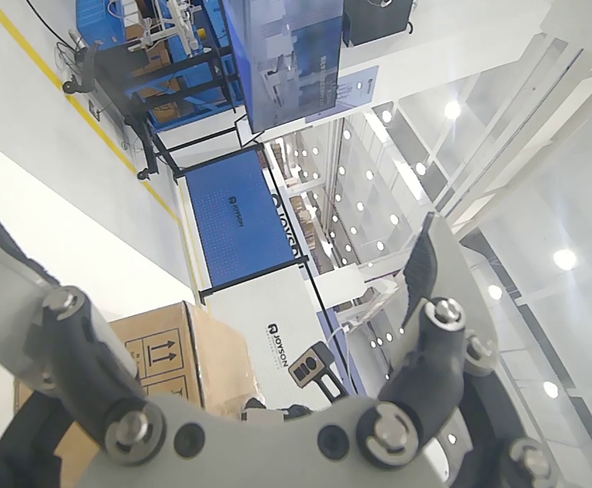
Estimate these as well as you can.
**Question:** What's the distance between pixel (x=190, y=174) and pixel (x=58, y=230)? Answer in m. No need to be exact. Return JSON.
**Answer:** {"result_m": 3.79}

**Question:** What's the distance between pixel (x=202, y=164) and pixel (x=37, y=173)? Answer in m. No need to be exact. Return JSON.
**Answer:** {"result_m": 2.67}

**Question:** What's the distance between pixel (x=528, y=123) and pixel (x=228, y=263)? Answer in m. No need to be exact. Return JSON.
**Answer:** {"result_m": 4.12}

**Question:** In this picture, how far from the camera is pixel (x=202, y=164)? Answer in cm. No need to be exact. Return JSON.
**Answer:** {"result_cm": 395}

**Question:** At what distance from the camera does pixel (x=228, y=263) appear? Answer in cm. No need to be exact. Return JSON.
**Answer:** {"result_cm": 352}

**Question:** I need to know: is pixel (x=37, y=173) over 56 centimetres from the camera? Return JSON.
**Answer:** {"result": true}

